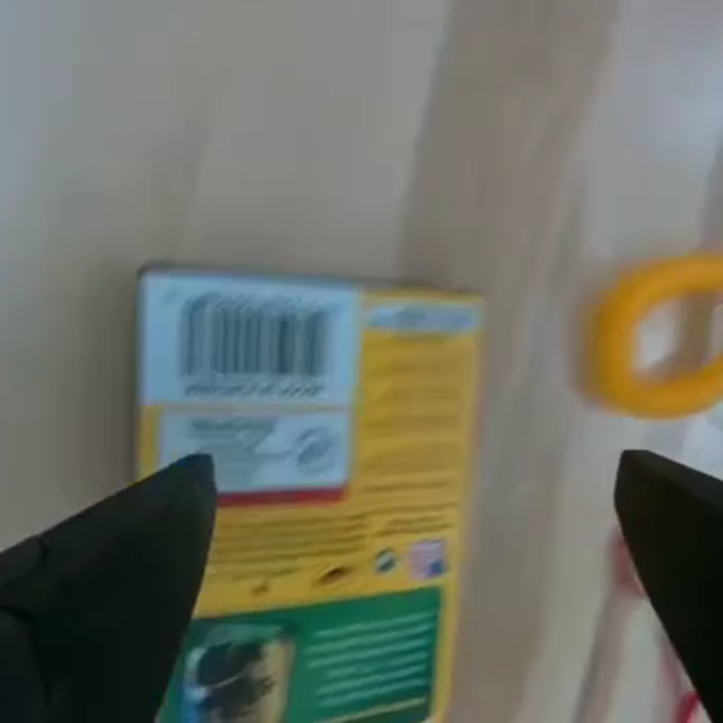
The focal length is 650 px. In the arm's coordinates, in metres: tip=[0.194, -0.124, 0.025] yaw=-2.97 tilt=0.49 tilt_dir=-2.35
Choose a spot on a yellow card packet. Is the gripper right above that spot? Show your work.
Yellow card packet: at (304, 483)
Going straight down, the gripper lands at: (364, 452)
Gap right in the image ≈ -0.013 m
Gap up in the image ≈ -0.005 m
Image right, in the arm's axes = (cos(yaw), sin(yaw)) = (cos(-2.97), sin(-2.97)) = (-0.985, -0.171)
Image up, in the arm's axes = (-sin(yaw), cos(yaw)) = (0.171, -0.985)
Move = gap right × image right + gap up × image up = -0.013 × (-0.985, -0.171) + (-0.005) × (0.171, -0.985) = (0.012, 0.007) m
Target = tip + move = (0.194, -0.124) + (0.012, 0.007) = (0.206, -0.117) m
Length of the move = √(0.012² + 0.007²) = 0.014 m
Lined up (within 0.02 m)? 0.014 < 0.02, so yes
